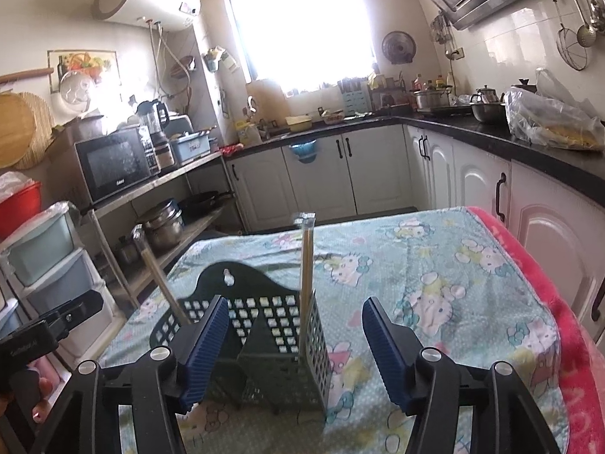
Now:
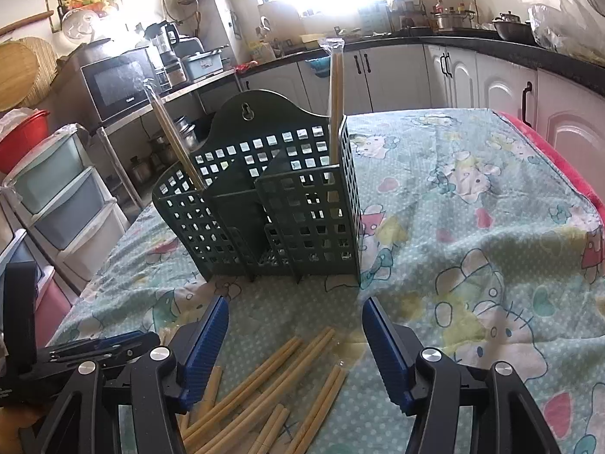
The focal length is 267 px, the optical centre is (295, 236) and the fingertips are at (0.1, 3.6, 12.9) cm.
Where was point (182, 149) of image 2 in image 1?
[171, 296]
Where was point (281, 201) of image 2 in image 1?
[258, 369]
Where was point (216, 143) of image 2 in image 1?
[201, 296]
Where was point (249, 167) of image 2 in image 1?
[232, 319]
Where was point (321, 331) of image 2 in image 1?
out of view
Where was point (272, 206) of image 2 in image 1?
[251, 371]
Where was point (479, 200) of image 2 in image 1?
[439, 333]
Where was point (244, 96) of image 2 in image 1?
[224, 263]
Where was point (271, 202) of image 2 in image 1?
[250, 369]
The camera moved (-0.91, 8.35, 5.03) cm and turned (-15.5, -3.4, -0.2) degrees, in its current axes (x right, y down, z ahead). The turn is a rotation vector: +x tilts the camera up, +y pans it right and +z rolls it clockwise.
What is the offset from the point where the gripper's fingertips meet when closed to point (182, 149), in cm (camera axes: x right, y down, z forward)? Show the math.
In image 1: (171, 296)
Lens distortion: too large to triangulate
Estimated depth ≈ 25.5 cm
Right of the camera ≈ -12.0 cm
Down from the camera ≈ -9.2 cm
From the fingertips = (right, down, depth) - fingertips = (-12.0, -9.2, 25.5) - (0.1, 3.6, 12.9) = (-12.1, -12.8, 12.6) cm
Would closing now pinch that exact spot? no
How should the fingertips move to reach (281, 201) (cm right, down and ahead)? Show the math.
In image 1: (258, 369)
Lens distortion: too large to triangulate
Estimated depth ≈ 19.4 cm
Right of the camera = (x - centre x) * depth / focal length = (281 - 295) * 19.4 / 267 = -1.0 cm
Down from the camera = (y - centre y) * depth / focal length = (201 - 236) * 19.4 / 267 = -2.5 cm
From the fingertips = (right, down, depth) - fingertips = (-1.0, -2.5, 19.4) - (0.1, 3.6, 12.9) = (-1.1, -6.1, 6.5) cm
Would closing now pinch that exact spot? no
